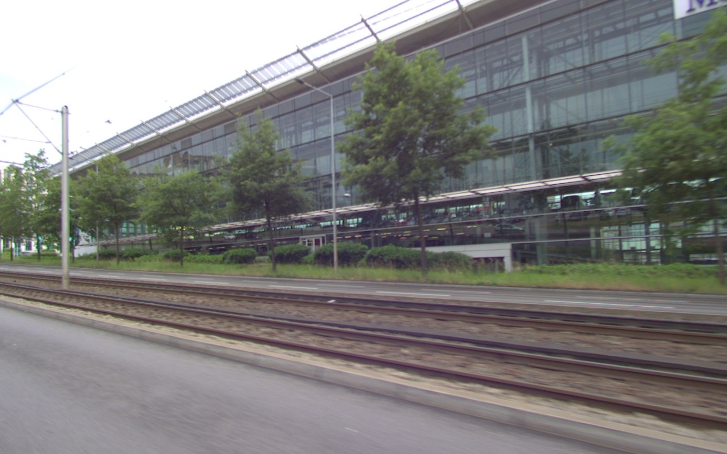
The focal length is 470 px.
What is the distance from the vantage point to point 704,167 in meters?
16.6

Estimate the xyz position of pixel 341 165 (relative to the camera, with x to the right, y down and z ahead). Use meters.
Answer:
(-1.14, -3.05, 24.05)

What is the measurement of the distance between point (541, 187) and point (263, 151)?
64.9 feet

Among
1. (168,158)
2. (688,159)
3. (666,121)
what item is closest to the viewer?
(688,159)

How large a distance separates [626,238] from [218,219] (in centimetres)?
3148

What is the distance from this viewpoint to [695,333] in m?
7.00

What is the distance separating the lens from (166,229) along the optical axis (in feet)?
128

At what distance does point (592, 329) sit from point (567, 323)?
40 cm

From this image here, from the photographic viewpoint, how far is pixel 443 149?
27081 millimetres

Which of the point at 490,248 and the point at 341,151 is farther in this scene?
the point at 490,248

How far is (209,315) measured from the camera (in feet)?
35.6

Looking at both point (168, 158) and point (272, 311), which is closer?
point (272, 311)

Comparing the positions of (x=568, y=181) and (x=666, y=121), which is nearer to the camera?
(x=666, y=121)

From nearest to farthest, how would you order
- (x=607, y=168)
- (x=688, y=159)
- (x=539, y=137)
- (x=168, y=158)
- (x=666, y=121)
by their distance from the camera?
(x=688, y=159), (x=666, y=121), (x=607, y=168), (x=539, y=137), (x=168, y=158)

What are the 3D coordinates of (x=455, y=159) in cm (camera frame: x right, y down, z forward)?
(439, -312, 2297)

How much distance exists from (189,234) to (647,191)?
31.0 metres

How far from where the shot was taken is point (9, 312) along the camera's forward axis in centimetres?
1124

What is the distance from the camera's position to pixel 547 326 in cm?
826

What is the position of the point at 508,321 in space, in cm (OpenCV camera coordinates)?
(260, 166, 863)

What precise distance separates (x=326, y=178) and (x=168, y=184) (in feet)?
52.0

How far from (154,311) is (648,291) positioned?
56.0 feet

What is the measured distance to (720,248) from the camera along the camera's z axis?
17.6 meters

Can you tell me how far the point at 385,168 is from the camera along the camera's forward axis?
23.1 meters
